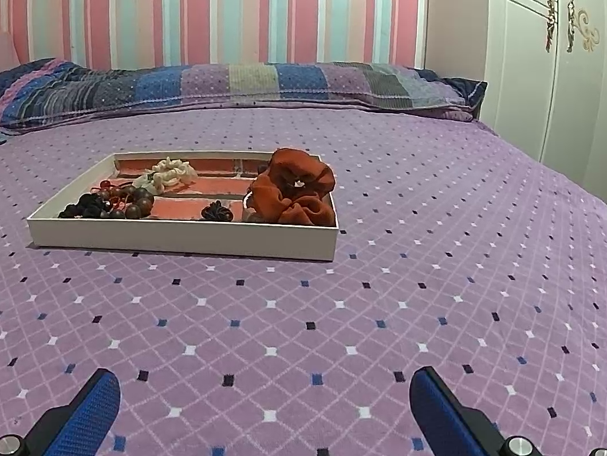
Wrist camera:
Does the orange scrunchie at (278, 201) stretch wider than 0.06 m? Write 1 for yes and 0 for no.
1
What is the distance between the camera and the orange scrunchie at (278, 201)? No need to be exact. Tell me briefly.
In this image, the depth of the orange scrunchie at (278, 201) is roughly 0.31 m.
